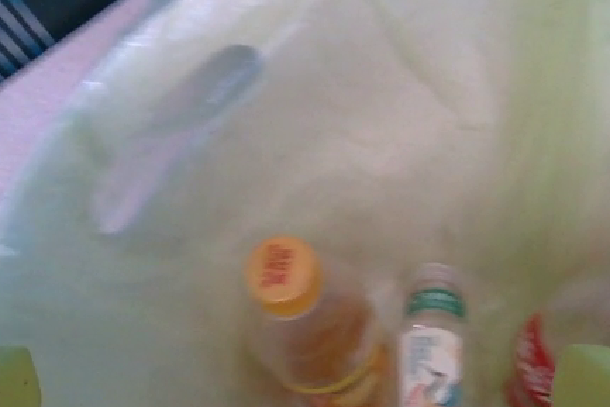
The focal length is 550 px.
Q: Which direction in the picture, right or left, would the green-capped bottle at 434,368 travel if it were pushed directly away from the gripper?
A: right
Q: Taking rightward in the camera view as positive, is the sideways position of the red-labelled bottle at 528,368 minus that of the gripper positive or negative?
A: positive
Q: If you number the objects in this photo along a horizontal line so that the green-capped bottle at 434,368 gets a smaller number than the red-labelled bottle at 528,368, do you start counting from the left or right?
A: left
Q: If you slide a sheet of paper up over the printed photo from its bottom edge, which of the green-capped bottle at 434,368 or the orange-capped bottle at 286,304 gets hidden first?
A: the green-capped bottle
